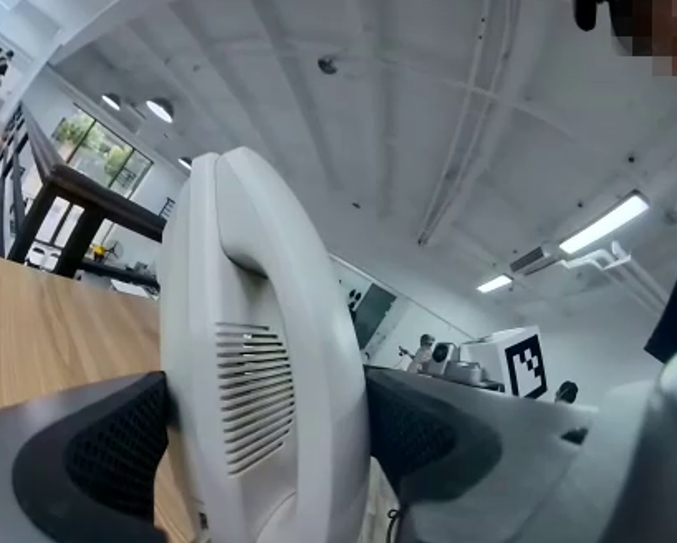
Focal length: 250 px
Taking depth into account, the spot at pixel (72, 182) and the spot at pixel (298, 159) are 514 cm apart.
From where the picture was taken, the spot at pixel (371, 204) is about 540 cm away.
The 3D distance between the spot at pixel (91, 341) and the spot at pixel (371, 204) comes to 544 cm.
The spot at pixel (91, 341) has a depth from the camera of 34 cm.
From where the picture was taken, the spot at pixel (298, 159) is about 501 cm away.
The extra depth of the spot at pixel (72, 182) over the spot at pixel (182, 275) is 28 cm.
A string stretched from the spot at pixel (182, 275) to the spot at pixel (129, 103) would measure 744 cm.
The scene depth at the spot at pixel (129, 103) is 391 cm.
